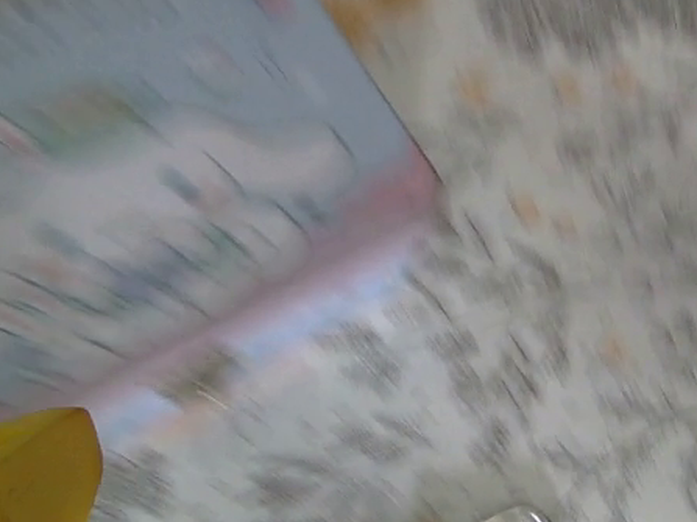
Operator: What forward advance puts the fingertips level with the fern-print cloth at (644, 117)?
Robot: 21.0 cm
Operator: Side offset from my fingertips to the fern-print cloth?
Robot: 11.9 cm right
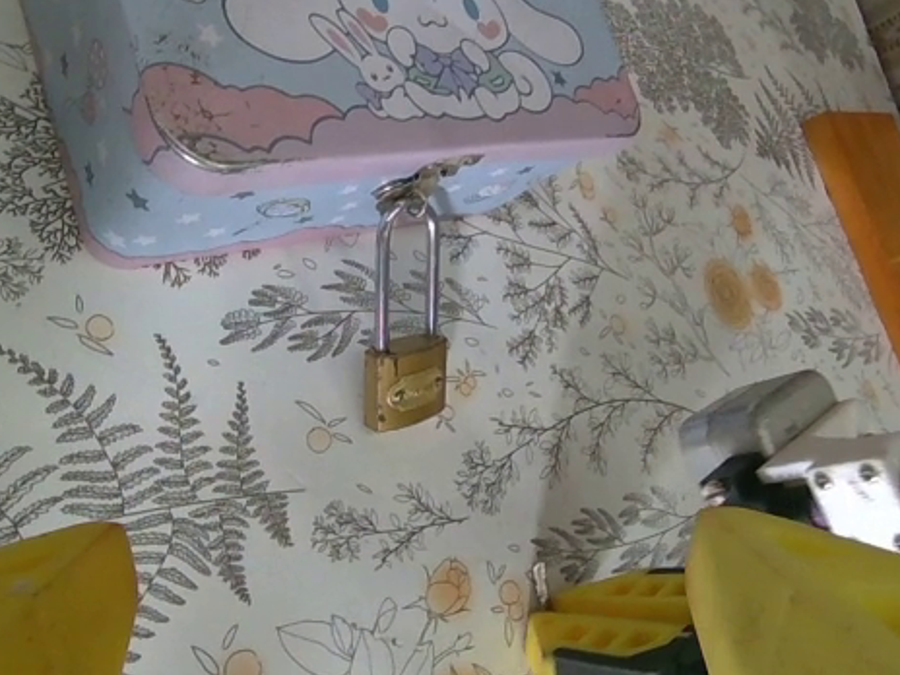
Operator: What forward advance puts the fingertips level with the small brass padlock?
Robot: 13.1 cm
Operator: Side offset from my fingertips to the pale blue cartoon tin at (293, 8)?
Robot: 2.8 cm left
